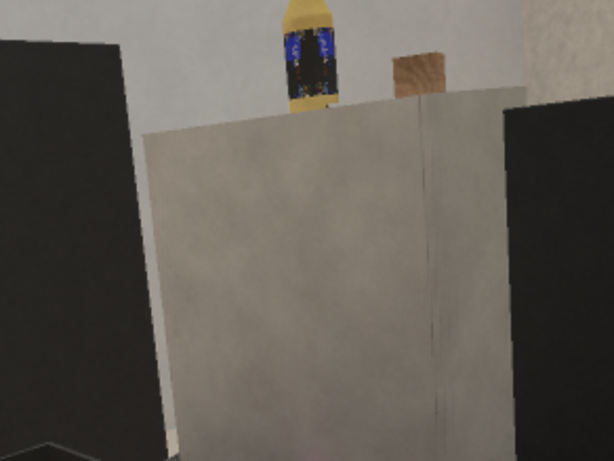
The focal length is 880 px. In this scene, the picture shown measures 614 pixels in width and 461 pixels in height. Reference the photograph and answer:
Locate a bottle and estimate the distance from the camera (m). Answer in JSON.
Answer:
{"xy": [310, 47], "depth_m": 0.964}

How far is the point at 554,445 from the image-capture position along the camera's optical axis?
74.5cm

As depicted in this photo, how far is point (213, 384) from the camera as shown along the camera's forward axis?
1.09m

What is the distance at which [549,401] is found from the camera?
74.6cm

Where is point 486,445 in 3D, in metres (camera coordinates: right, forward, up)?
(0.188, 0.954, -0.228)

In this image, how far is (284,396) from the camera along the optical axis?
1.02 m

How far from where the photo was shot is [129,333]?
232.2 cm

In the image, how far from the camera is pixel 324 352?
3.184 ft

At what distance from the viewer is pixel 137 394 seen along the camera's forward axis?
234.2 centimetres

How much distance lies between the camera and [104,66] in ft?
7.47
